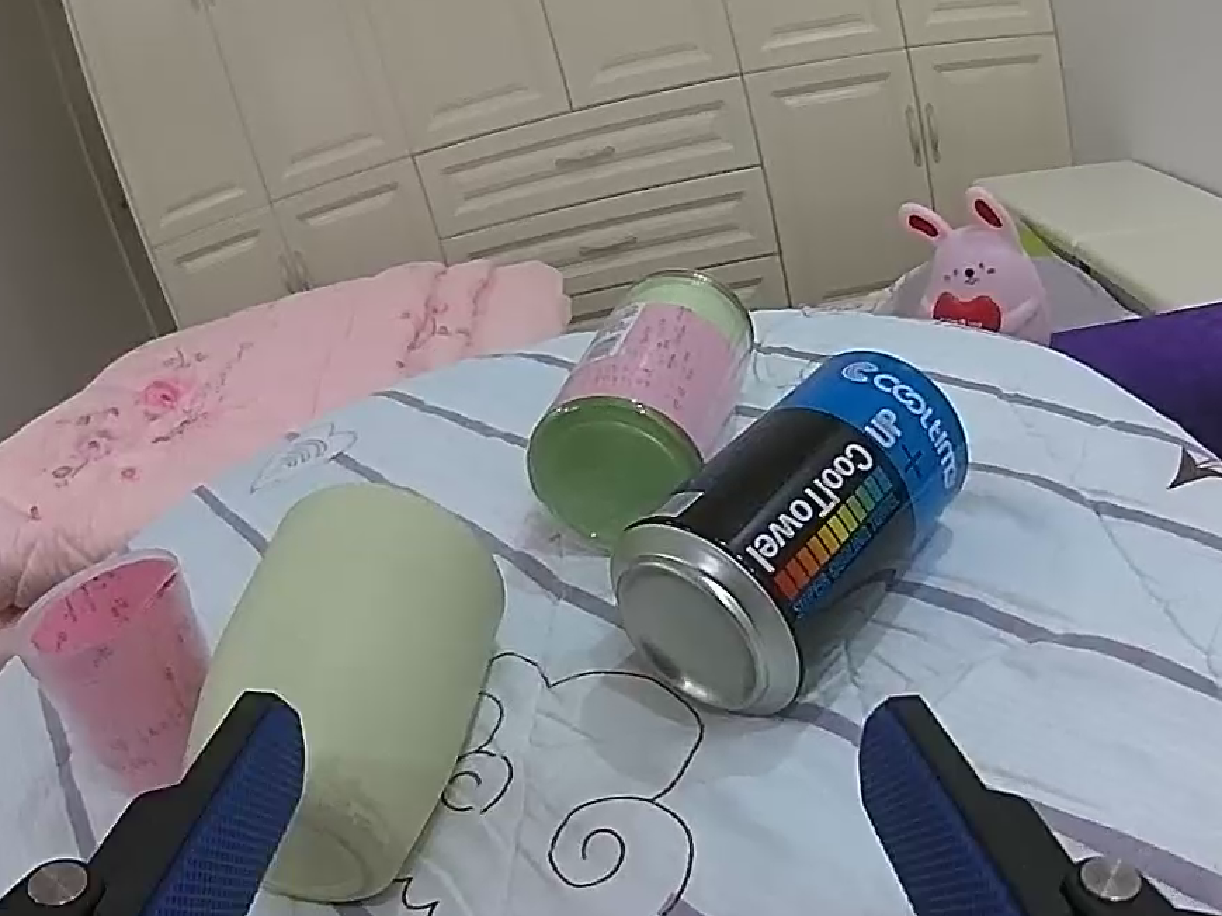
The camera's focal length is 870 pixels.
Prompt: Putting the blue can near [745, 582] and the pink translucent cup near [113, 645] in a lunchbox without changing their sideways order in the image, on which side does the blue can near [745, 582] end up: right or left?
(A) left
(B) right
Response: B

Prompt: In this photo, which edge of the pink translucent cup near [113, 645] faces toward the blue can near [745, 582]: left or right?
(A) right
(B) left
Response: A

